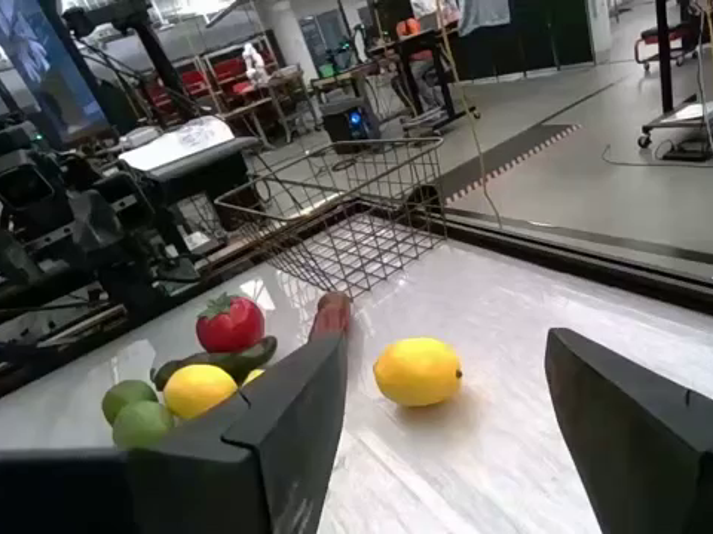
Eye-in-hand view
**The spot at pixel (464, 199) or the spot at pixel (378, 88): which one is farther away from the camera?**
The spot at pixel (378, 88)

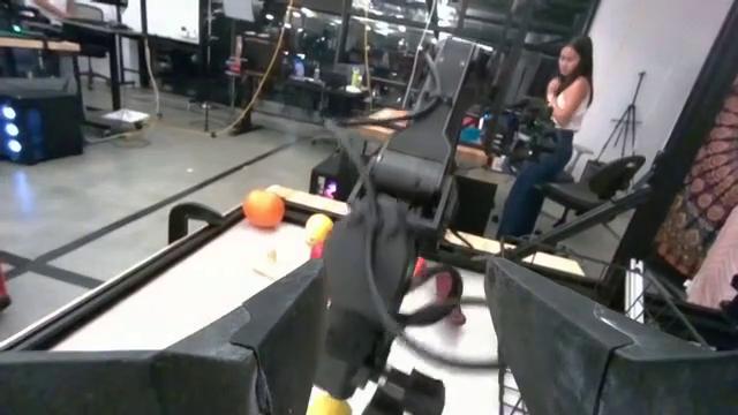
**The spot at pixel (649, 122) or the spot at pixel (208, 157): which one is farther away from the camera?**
The spot at pixel (649, 122)

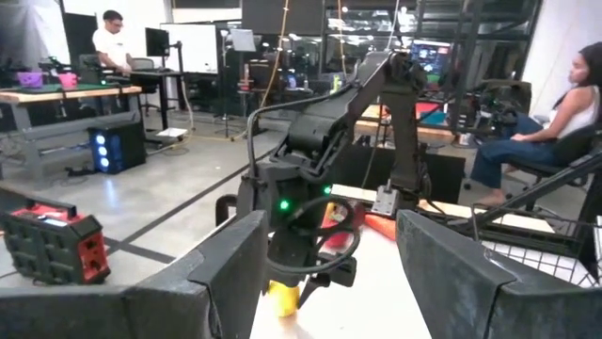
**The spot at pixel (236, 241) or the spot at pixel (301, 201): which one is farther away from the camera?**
The spot at pixel (301, 201)

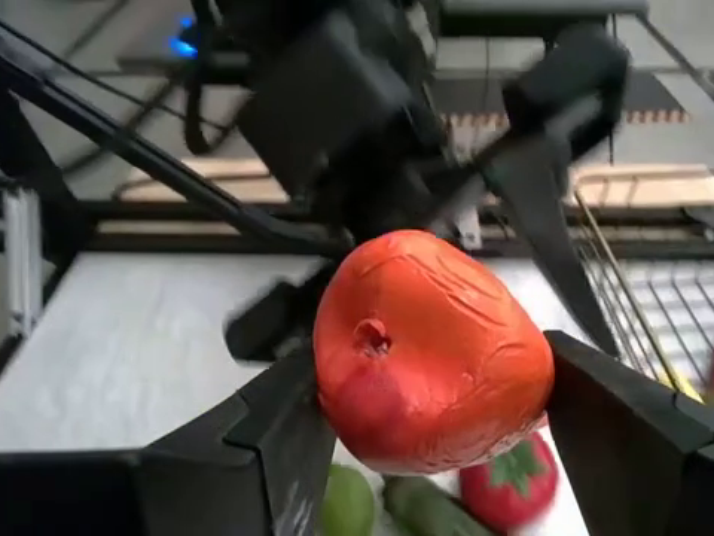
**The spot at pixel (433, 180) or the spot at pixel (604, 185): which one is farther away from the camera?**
The spot at pixel (604, 185)

